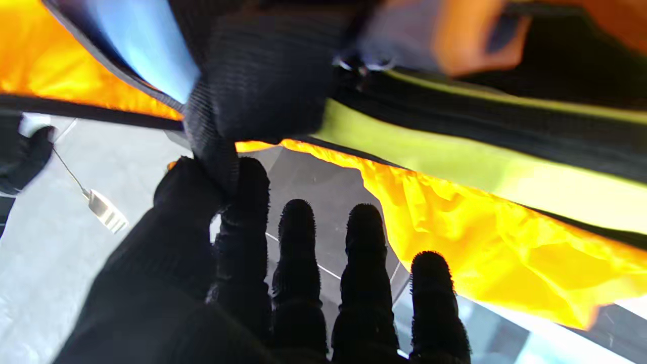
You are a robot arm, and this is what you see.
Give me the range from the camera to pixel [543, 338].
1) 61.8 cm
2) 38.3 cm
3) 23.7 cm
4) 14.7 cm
2
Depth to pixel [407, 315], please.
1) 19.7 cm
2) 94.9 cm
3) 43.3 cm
3
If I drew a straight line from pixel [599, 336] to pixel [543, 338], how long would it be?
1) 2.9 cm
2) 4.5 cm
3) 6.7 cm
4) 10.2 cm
3
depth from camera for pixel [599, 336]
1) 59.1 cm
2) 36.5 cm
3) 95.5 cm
2
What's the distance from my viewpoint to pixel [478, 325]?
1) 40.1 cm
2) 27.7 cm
1
